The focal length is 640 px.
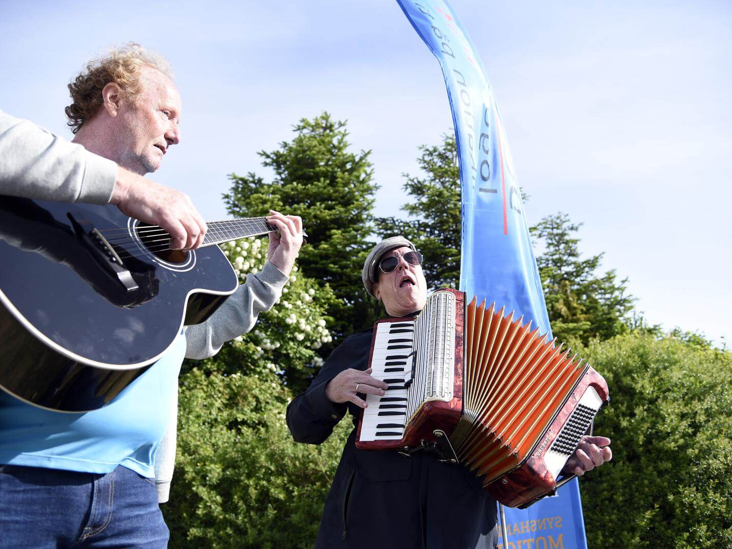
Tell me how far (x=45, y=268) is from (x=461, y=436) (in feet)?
5.12

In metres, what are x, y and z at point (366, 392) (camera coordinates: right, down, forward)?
(0.00, 0.45, 2.42)

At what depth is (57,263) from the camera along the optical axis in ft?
4.44

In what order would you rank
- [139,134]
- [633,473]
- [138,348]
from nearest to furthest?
[138,348]
[139,134]
[633,473]

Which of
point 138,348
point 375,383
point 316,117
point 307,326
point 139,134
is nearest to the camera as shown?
point 138,348

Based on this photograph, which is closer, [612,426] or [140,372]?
[140,372]

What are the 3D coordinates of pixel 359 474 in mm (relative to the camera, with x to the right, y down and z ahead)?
(-25, 785, 2517)

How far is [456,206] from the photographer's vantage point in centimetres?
1444

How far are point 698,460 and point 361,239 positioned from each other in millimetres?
10186

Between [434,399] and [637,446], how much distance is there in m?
2.78

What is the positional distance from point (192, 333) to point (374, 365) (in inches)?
28.8

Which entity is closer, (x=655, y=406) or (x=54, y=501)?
(x=54, y=501)

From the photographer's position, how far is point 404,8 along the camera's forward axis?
4172 mm

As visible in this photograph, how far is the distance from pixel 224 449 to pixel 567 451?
3.24 meters

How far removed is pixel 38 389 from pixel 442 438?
1418mm

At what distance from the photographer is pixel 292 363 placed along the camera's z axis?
9.77 m

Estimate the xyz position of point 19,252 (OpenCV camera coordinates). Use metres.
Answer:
(-0.70, -0.04, 1.29)

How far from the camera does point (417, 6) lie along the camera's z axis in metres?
4.26

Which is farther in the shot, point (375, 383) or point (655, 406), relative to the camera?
point (655, 406)

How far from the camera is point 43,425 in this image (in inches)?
55.4

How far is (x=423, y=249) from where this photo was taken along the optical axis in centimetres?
1403

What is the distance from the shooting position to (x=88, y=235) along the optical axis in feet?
4.88

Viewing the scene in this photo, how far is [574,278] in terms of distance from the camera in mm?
15382
